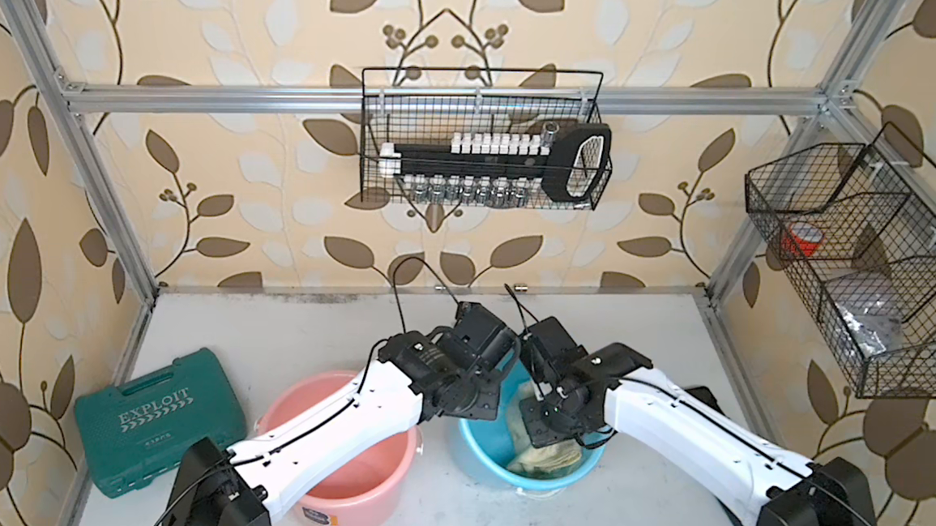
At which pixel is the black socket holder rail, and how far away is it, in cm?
(505, 168), 87.1 cm
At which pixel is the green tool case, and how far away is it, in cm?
(134, 432), 96.2 cm
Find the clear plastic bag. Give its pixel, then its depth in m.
(874, 321), 0.738 m
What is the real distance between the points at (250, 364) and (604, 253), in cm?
72.6
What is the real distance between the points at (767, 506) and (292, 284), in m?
0.98
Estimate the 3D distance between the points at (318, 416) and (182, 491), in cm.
12.8
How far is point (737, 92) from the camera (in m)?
0.94
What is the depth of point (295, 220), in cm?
113.0
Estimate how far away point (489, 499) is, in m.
0.94
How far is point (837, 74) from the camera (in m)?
0.89
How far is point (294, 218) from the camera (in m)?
1.13
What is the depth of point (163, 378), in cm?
105.7
